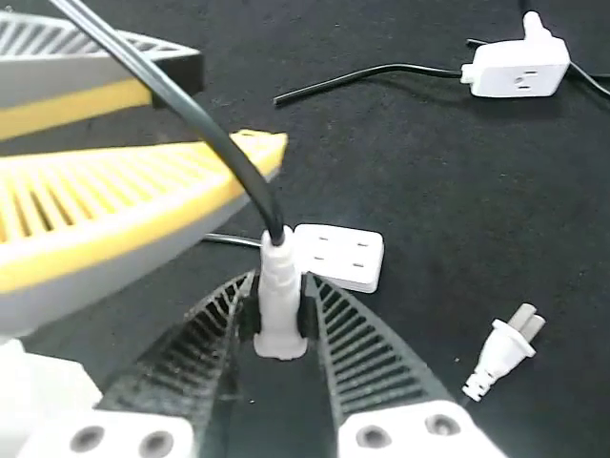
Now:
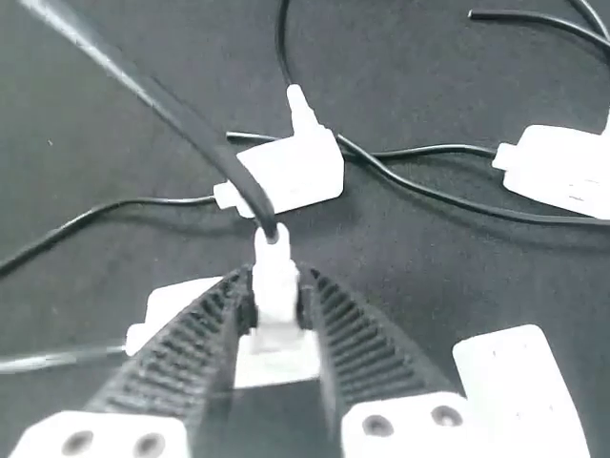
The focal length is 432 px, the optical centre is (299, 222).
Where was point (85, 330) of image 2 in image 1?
[347, 144]
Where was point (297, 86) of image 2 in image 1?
[535, 12]
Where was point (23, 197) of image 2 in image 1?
[311, 56]
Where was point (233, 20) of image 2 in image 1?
out of view
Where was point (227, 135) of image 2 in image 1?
[467, 40]
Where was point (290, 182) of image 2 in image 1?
[525, 70]
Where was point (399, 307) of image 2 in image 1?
[582, 177]
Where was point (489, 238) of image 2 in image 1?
out of view
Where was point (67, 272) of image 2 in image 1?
[338, 108]
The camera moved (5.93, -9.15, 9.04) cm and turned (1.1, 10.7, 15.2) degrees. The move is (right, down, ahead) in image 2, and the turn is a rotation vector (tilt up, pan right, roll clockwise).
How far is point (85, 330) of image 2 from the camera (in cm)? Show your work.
Same point in image 1: (347, 144)
Lens distortion: small
Corrected for the turn = (347, 144) rotated by (-1.1, -10.7, -15.2) degrees = (246, 153)
Disparity in y = 153 - 330 = -177 px
Pixels from centre = 153 - 222 = -69 px
Depth = (focal length * move down - pixels from centre * move ahead) / disparity = (432 * (-9.15) - (-69) * 9.04) / (-177) = (-3952.8 - (-623.76)) / (-177) = -3329.04 / (-177) = 18.8 cm
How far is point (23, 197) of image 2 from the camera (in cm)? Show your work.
Same point in image 1: (311, 56)
Lens distortion: small
Corrected for the turn = (311, 56) rotated by (-1.1, -10.7, -15.2) degrees = (187, 75)
Disparity in x = 187 - 23 = 164 px
Pixels from centre = 187 - 299 = -112 px
Depth = (focal length * move right - pixels from centre * move ahead) / disparity = (432 * 5.93 - (-112) * 9.04) / 164 = (2561.76 - (-1012.48)) / 164 = 3574.24 / 164 = 21.8 cm
